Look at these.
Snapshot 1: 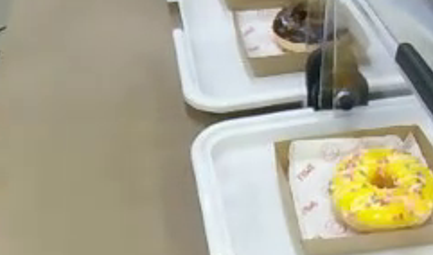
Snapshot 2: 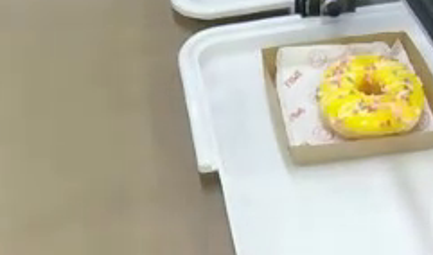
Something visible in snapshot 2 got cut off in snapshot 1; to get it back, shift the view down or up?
down
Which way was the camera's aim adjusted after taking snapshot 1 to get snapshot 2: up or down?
down
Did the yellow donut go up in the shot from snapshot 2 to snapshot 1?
no
